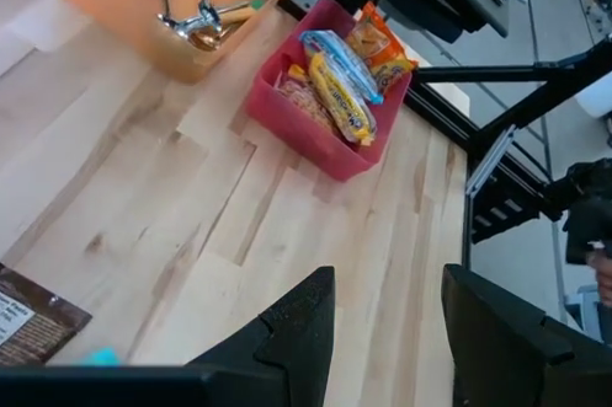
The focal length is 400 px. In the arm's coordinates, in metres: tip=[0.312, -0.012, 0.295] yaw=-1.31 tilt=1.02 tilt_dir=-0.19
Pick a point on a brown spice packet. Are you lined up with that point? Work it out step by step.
Brown spice packet: at (19, 322)
Where the gripper would land if it went straight down: (156, 388)
Error right in the image ≈ -0.106 m
Error up in the image ≈ 0.039 m
Image right, in the arm's axes = (cos(yaw), sin(yaw)) = (cos(-1.31), sin(-1.31)) = (0.258, -0.966)
Image up, in the arm's axes = (-sin(yaw), cos(yaw)) = (0.966, 0.258)
Move = error right * image right + error up * image up = -0.106 * (0.258, -0.966) + 0.039 * (0.966, 0.258) = (0.010, 0.112) m
New position = tip + move = (0.312, -0.012) + (0.010, 0.112) = (0.322, 0.100) m
Distance to move = sqrt(0.010^2 + 0.112^2) = 0.112 m
Lined up (within 0.02 m)? 0.112 >= 0.02, so no
